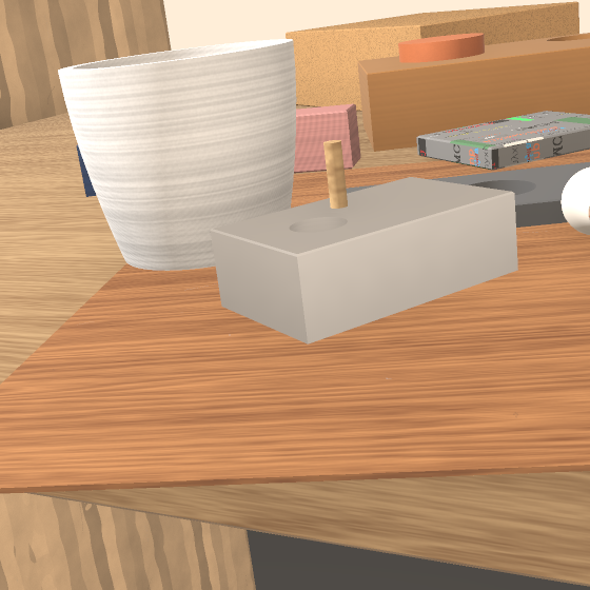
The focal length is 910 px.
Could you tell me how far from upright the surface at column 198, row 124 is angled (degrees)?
6

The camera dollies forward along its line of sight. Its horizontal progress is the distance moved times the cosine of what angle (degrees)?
18

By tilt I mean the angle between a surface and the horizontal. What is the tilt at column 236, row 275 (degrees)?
90

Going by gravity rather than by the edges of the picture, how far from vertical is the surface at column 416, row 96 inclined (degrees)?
0

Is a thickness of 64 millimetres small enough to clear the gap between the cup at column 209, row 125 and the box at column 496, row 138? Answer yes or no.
Yes.

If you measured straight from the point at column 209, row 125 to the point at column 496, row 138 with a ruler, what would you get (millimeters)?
178

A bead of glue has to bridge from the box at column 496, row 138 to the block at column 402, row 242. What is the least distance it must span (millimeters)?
115

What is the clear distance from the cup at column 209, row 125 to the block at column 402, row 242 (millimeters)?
32

